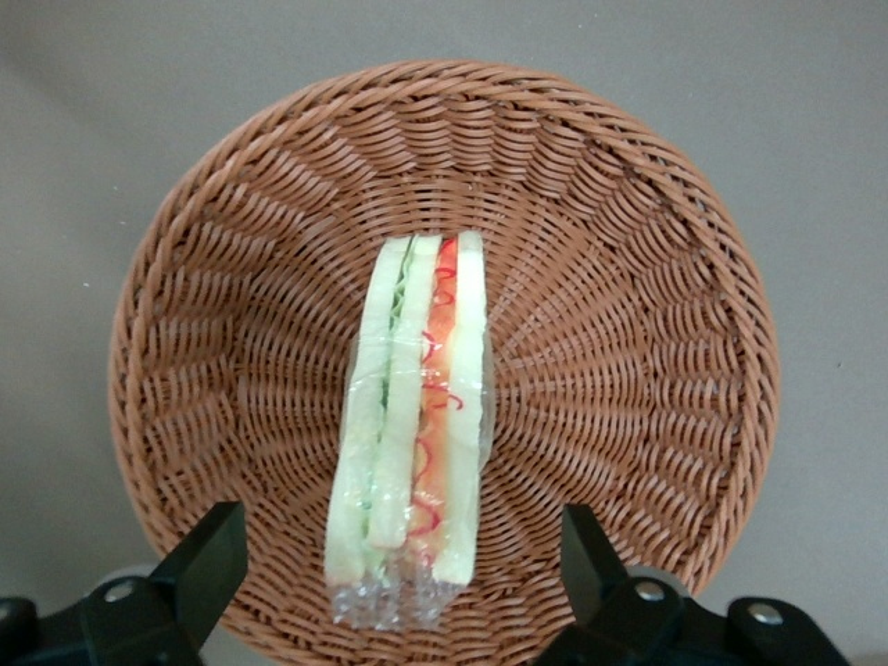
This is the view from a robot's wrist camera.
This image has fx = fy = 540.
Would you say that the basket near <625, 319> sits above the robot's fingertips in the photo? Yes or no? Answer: yes
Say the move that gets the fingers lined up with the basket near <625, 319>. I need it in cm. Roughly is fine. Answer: right: 10 cm, up: 4 cm
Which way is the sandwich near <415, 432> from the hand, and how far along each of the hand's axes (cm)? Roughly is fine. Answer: right: 0 cm, up: 2 cm, forward: 3 cm
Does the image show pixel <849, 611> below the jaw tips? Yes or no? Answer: yes
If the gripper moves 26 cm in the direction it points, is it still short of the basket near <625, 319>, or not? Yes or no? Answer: no
